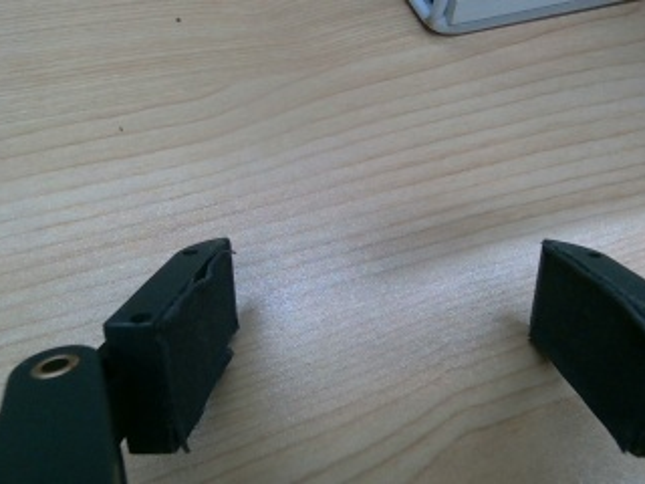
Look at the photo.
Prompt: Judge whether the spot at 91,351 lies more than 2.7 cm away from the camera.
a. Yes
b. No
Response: a. Yes

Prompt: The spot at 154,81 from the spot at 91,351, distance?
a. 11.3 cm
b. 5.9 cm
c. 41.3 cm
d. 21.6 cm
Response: a. 11.3 cm

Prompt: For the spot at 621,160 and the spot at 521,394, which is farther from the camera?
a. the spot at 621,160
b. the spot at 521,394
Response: a. the spot at 621,160

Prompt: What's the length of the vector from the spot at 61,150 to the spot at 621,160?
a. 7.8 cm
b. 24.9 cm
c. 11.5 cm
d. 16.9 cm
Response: d. 16.9 cm

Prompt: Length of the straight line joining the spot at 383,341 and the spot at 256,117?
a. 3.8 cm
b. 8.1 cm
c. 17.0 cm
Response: b. 8.1 cm

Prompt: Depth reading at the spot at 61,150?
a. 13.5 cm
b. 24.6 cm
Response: a. 13.5 cm

